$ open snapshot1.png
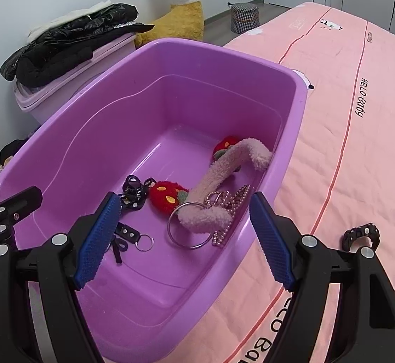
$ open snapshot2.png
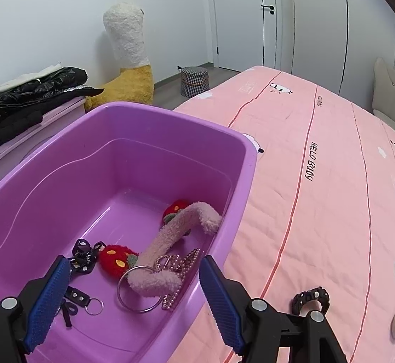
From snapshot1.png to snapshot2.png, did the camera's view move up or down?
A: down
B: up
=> B
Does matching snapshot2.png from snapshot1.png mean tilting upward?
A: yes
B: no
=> A
